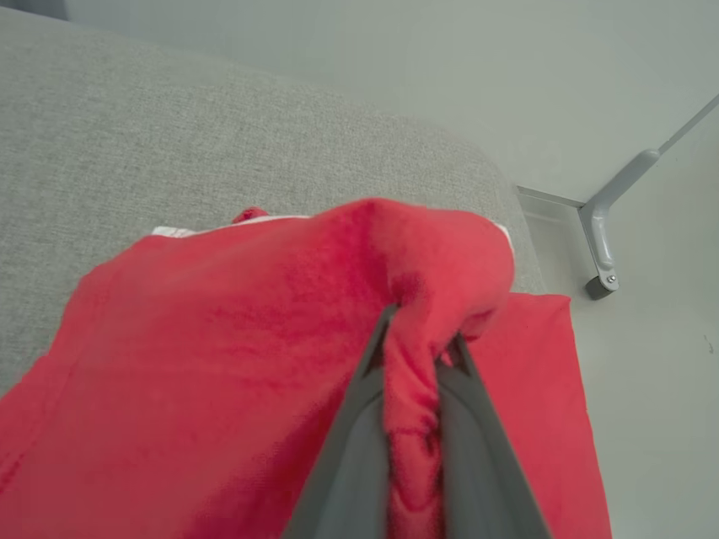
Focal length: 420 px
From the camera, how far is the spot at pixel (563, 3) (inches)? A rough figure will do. 21 in
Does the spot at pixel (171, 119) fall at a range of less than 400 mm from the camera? yes
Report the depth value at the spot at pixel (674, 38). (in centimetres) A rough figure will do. 57 cm
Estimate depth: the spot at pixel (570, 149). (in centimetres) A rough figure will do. 74 cm
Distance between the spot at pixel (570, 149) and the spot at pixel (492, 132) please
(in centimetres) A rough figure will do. 16 cm
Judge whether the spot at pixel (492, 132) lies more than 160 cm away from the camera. no
